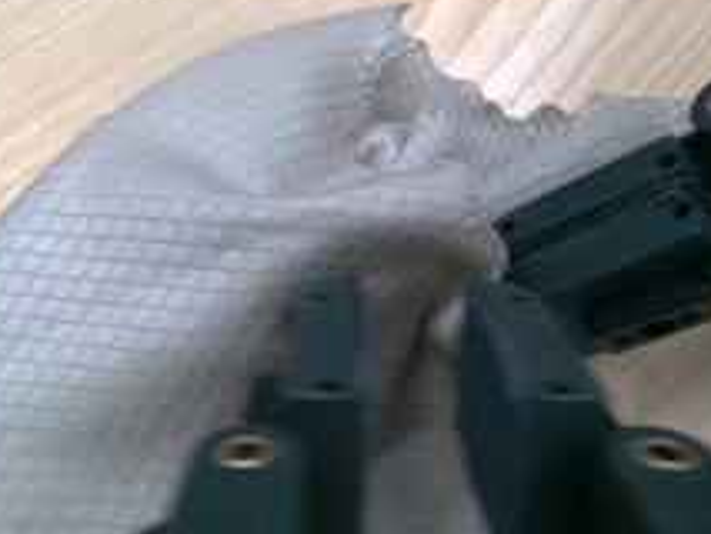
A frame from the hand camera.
The depth of the beige cloth seen at column 135, row 315 is 3.4 in.
The range from the camera to the spot at column 515, row 515 is 2.8 in.
From the lens, the spot at column 422, row 428 is about 4.1 in away.
